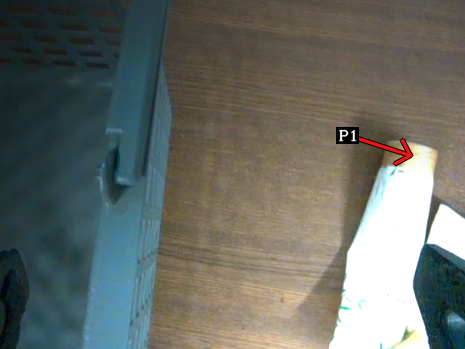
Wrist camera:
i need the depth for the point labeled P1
386 mm
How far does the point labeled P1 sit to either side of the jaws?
right by 183 mm
